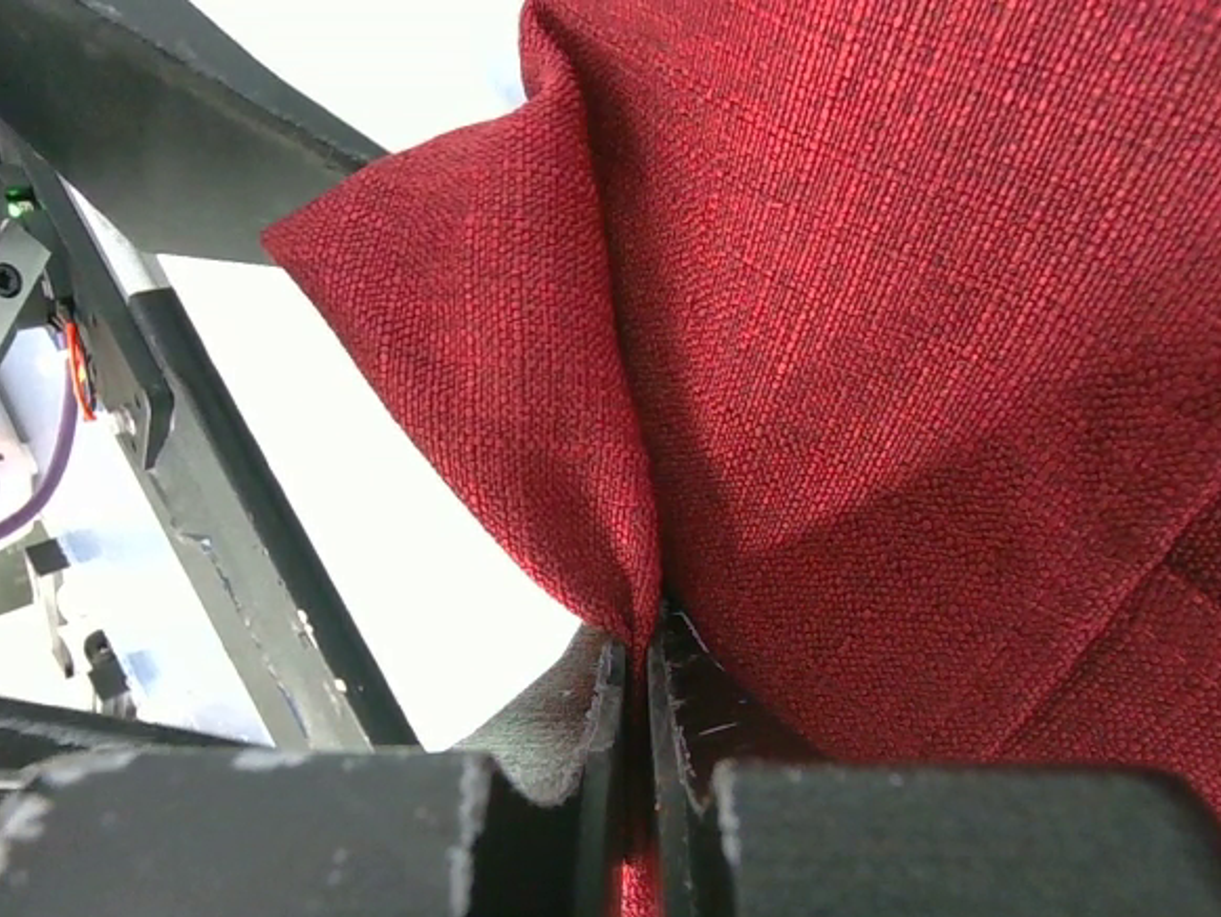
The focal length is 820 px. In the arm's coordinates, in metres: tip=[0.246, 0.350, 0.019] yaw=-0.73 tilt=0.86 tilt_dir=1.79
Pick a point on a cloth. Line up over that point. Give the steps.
Cloth: pixel (869, 326)
Spot straight below the gripper: (643, 600)
Offset right in the image ≈ 0.041 m
Offset up in the image ≈ 0.057 m
Image right, in the arm's axes = (cos(yaw), sin(yaw)) = (cos(-0.73), sin(-0.73)) = (0.745, -0.667)
Image up, in the arm's axes = (-sin(yaw), cos(yaw)) = (0.667, 0.745)
Move = offset right × image right + offset up × image up = 0.041 × (0.745, -0.667) + 0.057 × (0.667, 0.745) = (0.069, 0.015) m
Target = tip + move = (0.246, 0.350) + (0.069, 0.015) = (0.315, 0.365) m
Distance to move = √(0.069² + 0.015²) = 0.071 m
Lined up to begin with (within 0.02 m)? 0.071 ≥ 0.02, so no
